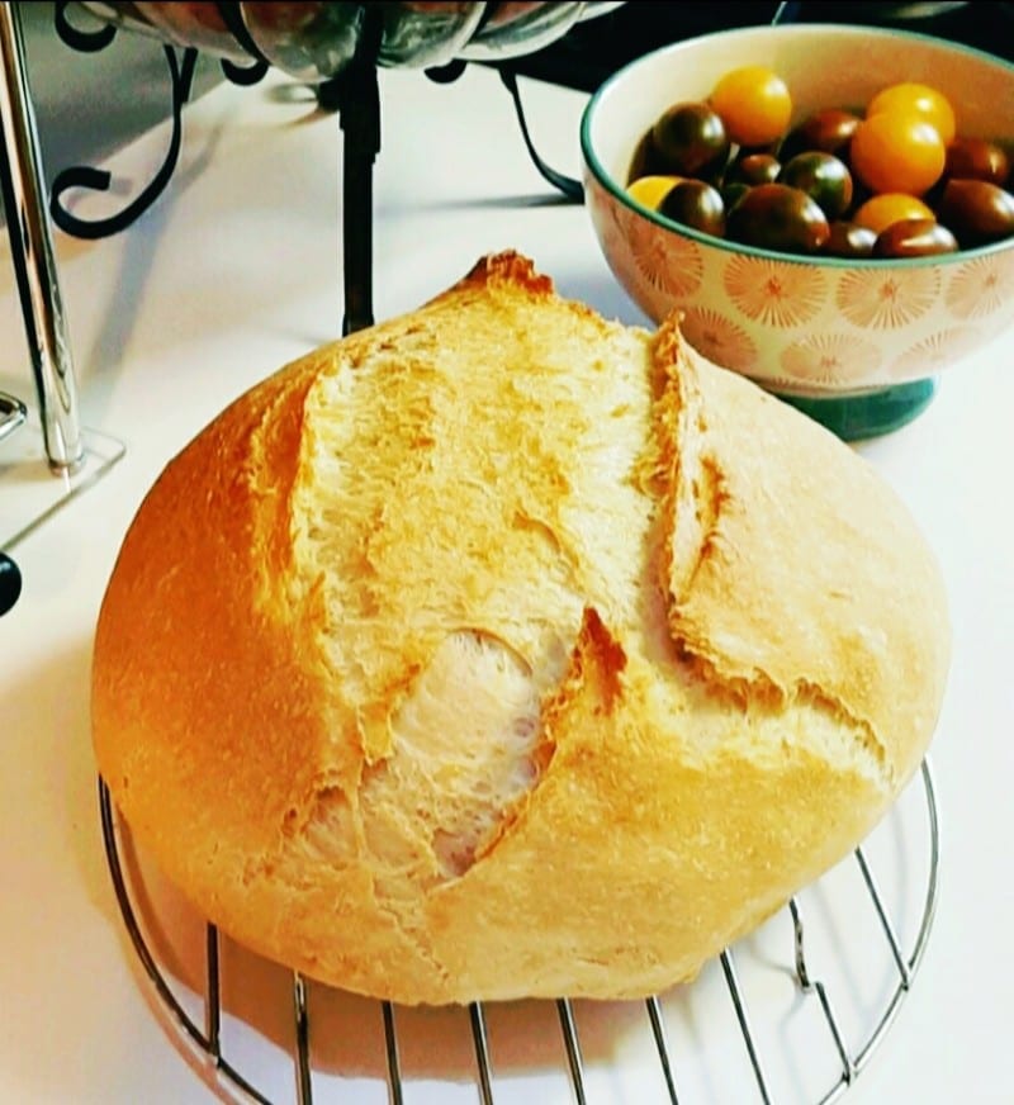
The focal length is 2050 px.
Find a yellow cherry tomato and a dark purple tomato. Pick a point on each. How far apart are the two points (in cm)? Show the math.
Yellow cherry tomato: pixel (896, 153), depth ≈ 75.4 cm
Dark purple tomato: pixel (778, 219), depth ≈ 71.5 cm
Gap in the image plane ≈ 5.7 cm
Depth gap = 75.4 - 71.5 = 3.9 cm
Distance = √(gap in the image plane² + depth gap²) = √(5.7² + 3.9²) = 6.9 cm
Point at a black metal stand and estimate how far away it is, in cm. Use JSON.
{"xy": [358, 170], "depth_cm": 76.3}
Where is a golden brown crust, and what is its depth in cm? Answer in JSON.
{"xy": [511, 653], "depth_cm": 55.7}
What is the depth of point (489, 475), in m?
0.585
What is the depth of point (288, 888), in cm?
54.6
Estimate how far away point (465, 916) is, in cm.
53.7
